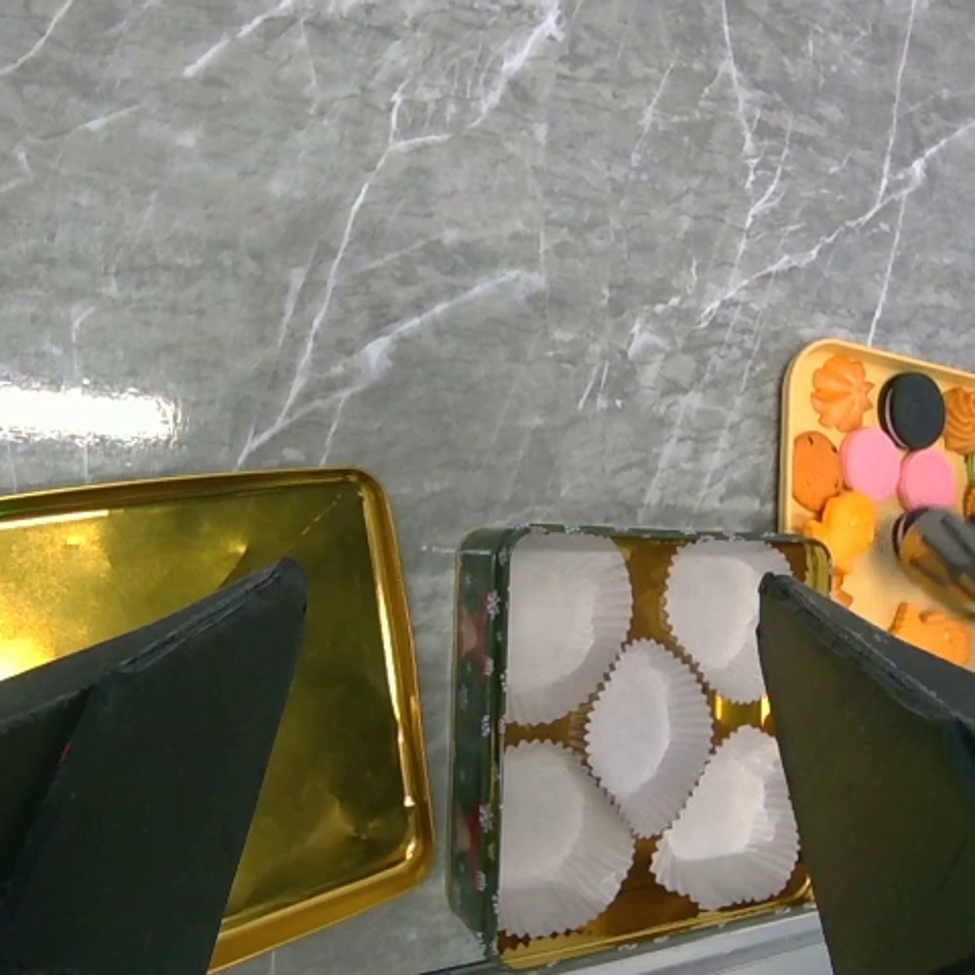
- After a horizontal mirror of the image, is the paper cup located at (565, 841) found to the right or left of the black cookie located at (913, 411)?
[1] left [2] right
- 2
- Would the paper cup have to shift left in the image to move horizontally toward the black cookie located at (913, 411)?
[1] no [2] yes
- 1
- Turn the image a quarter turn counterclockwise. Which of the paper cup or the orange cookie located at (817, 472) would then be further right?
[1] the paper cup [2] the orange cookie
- 1
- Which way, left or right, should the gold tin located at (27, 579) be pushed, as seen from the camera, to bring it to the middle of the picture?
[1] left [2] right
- 2
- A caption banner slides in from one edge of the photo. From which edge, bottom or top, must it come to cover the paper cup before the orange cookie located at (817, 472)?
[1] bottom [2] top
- 1
